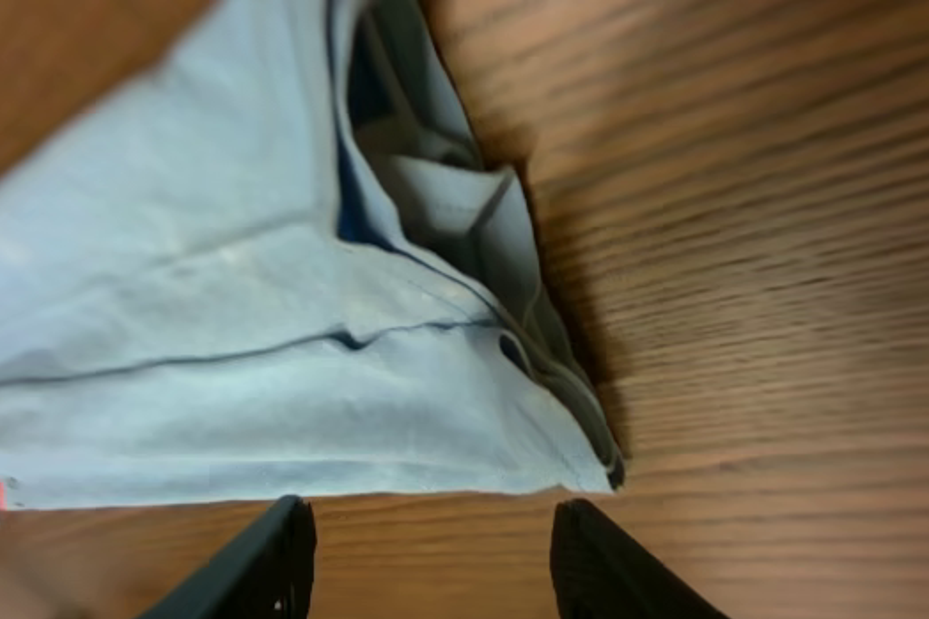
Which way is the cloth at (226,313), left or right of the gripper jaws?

Looks like left.

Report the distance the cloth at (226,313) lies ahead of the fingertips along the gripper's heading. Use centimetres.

The cloth at (226,313) is 12.1 cm ahead.

